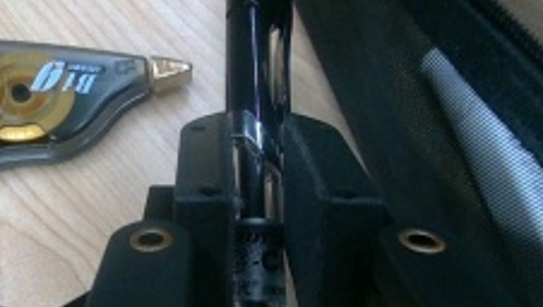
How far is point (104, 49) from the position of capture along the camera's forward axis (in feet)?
0.57

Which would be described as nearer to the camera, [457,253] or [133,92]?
[457,253]

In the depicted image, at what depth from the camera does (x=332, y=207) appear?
3.07 inches

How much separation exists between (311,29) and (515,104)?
96mm

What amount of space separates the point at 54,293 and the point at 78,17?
9.7 centimetres

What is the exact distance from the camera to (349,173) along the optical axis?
0.09 meters

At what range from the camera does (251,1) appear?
0.436 ft

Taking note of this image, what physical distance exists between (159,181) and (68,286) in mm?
39

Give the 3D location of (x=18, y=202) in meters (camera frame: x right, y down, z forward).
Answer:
(-0.073, 0.014, 0.142)

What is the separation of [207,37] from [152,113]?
38mm

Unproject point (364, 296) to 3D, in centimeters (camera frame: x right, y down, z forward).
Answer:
(1.4, 2.1, 8.2)

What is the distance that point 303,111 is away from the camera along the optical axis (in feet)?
0.58

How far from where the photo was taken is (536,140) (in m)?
0.10

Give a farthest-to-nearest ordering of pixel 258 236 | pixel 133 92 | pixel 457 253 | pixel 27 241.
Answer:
1. pixel 133 92
2. pixel 27 241
3. pixel 258 236
4. pixel 457 253

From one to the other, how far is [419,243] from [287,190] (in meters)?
0.03

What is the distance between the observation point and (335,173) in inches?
3.37

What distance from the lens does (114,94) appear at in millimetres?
153

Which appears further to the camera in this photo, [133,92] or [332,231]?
[133,92]

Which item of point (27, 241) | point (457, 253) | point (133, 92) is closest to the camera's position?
point (457, 253)

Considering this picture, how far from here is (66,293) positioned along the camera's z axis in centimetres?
13.3

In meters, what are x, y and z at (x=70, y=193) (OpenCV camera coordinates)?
(-0.059, 0.012, 0.146)
